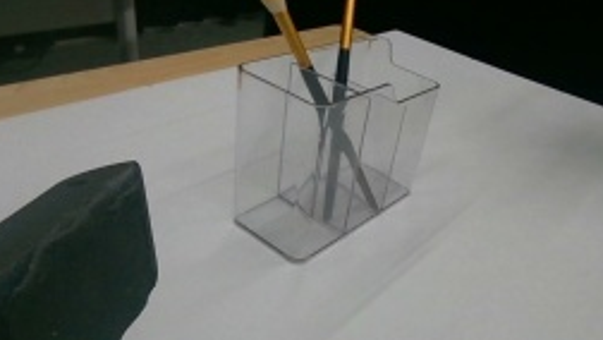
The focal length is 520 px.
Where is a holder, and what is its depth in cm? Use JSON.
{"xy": [329, 137], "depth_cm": 26.6}
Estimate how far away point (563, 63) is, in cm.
114.5
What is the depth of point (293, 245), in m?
0.30
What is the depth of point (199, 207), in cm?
33.7
